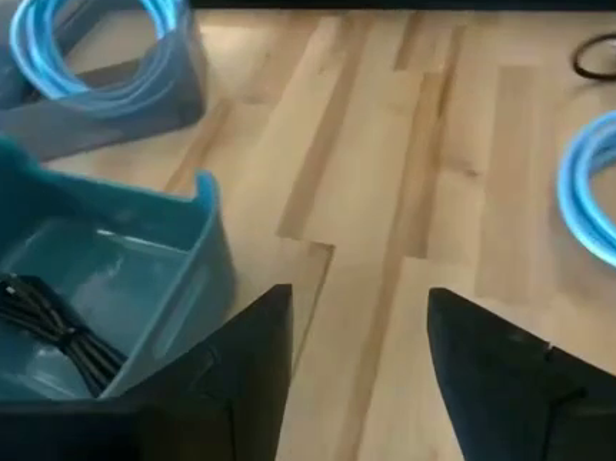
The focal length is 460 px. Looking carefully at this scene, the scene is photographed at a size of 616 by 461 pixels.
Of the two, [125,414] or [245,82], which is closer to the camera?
[125,414]

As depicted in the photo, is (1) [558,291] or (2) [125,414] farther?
(1) [558,291]

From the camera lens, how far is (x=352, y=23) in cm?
44.8

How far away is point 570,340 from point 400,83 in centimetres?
23.9

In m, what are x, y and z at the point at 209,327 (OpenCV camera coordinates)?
(-0.055, 0.054, 0.260)

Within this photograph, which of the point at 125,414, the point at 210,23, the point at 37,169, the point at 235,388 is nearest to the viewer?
the point at 125,414

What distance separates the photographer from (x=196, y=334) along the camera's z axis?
244mm

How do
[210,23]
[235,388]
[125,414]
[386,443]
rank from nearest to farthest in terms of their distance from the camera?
[125,414]
[235,388]
[386,443]
[210,23]

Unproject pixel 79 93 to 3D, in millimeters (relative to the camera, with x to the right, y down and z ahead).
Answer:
(-182, -109, 370)

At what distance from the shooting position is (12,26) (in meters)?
0.387

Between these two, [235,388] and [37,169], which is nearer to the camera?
[235,388]

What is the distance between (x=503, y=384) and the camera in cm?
7.0

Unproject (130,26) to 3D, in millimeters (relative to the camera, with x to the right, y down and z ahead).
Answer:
(-196, -227, 513)

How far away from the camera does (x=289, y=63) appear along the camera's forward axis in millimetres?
427

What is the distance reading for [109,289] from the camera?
1.014ft

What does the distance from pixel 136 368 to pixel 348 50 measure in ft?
1.111

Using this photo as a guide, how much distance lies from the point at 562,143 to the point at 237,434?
32.8 centimetres

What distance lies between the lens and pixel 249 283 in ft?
0.970

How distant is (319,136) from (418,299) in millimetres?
158

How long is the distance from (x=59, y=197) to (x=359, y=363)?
237 mm

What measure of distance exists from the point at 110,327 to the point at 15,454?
0.276 metres

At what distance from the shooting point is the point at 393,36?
424 millimetres

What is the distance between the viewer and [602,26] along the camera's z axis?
0.383 m
